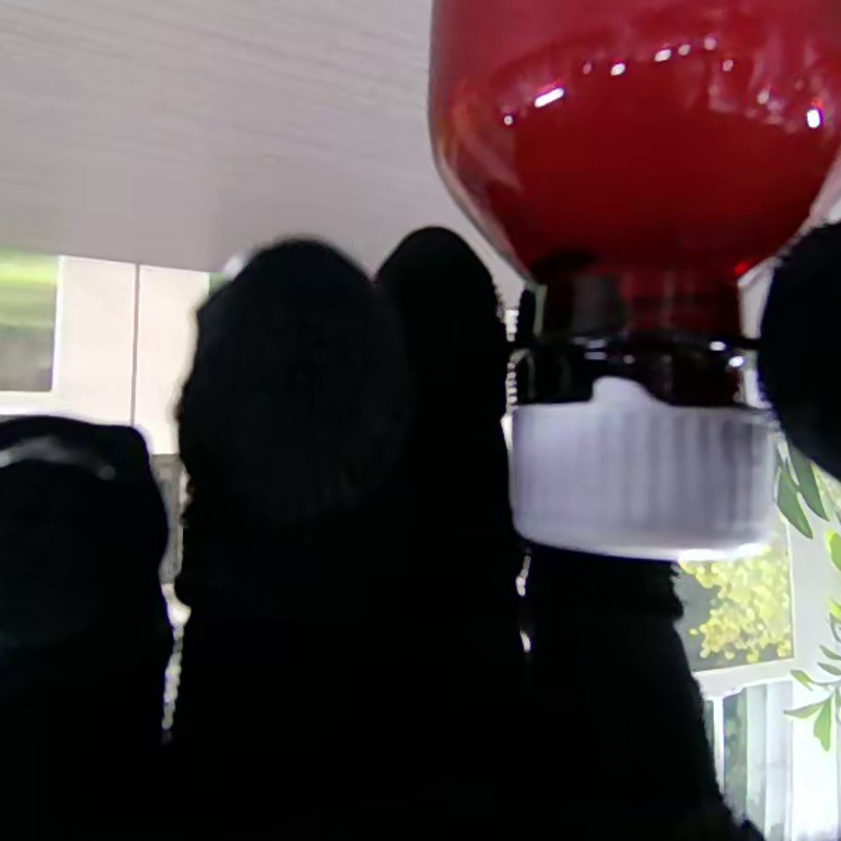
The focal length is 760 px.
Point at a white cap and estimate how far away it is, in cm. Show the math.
Pixel: (644, 475)
Edge pixels: (640, 556), (649, 394)
Size in pixels = √((649 − 640)² + (556 − 394)²) = 162 px
True size ≈ 1.8 cm
Depth = focal length × true size ÷ size in pixels = 760 × 1.8 ÷ 162 = 8.4 cm
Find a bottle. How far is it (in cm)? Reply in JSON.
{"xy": [657, 38], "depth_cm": 7.6}
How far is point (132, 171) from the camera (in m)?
0.321
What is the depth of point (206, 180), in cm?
33.4
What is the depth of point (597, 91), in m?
0.080
